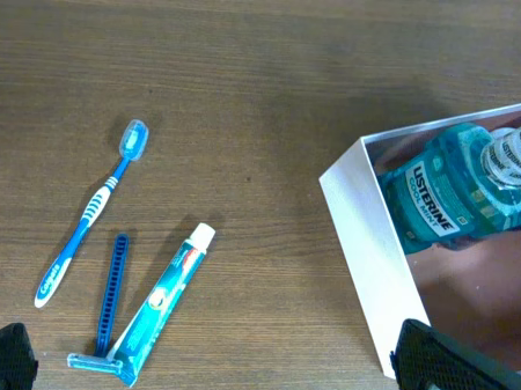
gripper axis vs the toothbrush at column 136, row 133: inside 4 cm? No.
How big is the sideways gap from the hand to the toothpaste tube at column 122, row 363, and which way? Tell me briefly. From here, 7.6 cm left.
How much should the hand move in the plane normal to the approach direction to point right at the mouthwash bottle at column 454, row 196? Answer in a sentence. Move the gripper 15.7 cm right and 2.8 cm down.
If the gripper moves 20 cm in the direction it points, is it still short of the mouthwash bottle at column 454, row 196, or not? No.
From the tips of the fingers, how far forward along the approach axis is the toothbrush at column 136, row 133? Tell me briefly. 27.1 cm from the fingertips.
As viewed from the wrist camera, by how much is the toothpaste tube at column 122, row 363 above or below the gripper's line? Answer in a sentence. That's 17.1 cm down, gripper frame.
